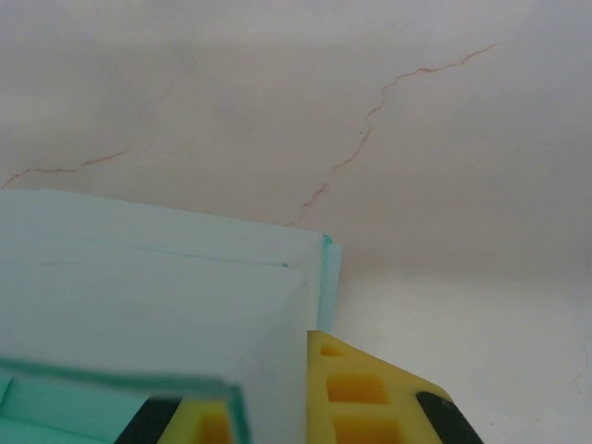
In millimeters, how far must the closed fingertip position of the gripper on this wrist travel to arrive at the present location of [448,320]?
121

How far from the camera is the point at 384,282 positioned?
192mm

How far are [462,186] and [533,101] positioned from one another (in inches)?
2.63

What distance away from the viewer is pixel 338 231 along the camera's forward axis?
0.20 m

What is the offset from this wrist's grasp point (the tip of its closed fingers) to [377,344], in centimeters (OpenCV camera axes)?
(4.1, 2.9, 9.2)

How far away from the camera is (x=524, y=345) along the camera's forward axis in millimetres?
180

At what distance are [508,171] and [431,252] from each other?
0.208ft

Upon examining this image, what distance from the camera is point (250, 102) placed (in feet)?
0.72

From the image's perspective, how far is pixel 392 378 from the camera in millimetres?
68

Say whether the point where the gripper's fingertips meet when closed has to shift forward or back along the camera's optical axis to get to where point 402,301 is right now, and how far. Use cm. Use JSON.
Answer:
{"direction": "forward", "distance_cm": 9.5}

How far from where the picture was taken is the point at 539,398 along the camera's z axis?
17.5 cm

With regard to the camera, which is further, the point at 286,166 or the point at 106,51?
the point at 106,51

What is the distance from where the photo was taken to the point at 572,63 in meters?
0.21

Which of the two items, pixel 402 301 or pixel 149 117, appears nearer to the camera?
pixel 402 301

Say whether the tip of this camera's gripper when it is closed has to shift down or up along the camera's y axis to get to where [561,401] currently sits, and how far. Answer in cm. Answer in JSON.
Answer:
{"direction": "down", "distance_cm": 5.3}

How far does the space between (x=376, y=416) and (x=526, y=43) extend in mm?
243

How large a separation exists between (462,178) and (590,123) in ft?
0.26

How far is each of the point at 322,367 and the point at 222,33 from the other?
226mm

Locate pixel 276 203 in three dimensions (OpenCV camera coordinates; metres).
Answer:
(-0.010, -0.010, 0.206)

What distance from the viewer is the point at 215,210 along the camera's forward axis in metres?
0.21

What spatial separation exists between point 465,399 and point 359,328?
6.1 centimetres

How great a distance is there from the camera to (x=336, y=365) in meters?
0.07

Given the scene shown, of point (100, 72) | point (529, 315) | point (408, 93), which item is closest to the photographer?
point (529, 315)

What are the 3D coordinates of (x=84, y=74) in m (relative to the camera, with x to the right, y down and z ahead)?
(-0.137, -0.096, 0.235)

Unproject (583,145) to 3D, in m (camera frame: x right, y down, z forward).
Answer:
(0.159, -0.042, 0.198)

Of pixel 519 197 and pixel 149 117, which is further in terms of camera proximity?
pixel 149 117

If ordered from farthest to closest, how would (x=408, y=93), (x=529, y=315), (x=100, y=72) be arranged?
(x=100, y=72)
(x=408, y=93)
(x=529, y=315)
